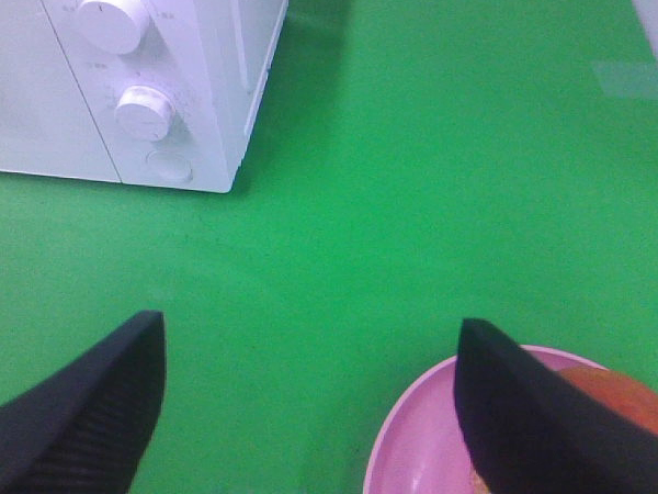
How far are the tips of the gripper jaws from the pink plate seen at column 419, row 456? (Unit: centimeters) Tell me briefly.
24.2 cm away.
